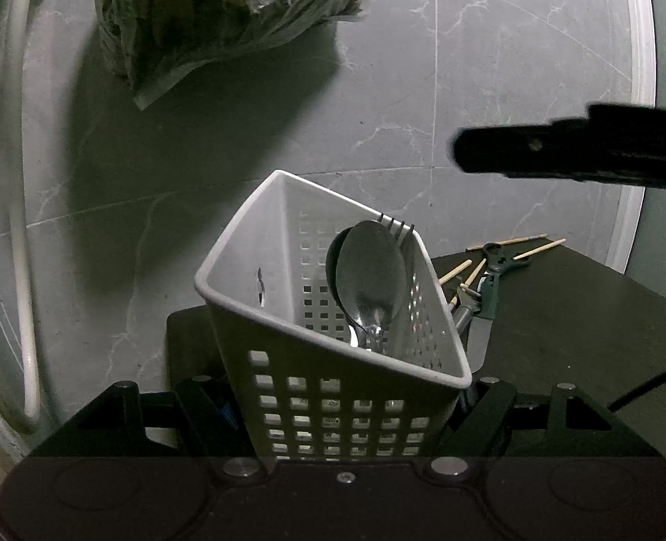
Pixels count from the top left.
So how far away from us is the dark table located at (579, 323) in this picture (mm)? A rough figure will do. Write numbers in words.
three hundred fifty millimetres
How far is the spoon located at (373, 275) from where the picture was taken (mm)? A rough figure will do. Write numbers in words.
one hundred eighty-three millimetres
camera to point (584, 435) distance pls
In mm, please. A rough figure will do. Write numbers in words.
fifty-eight millimetres
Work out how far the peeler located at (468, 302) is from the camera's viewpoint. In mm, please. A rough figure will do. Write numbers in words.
three hundred eighty-seven millimetres
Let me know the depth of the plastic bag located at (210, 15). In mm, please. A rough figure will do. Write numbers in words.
one hundred seventy-five millimetres
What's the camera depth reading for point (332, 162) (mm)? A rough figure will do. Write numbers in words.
four hundred one millimetres
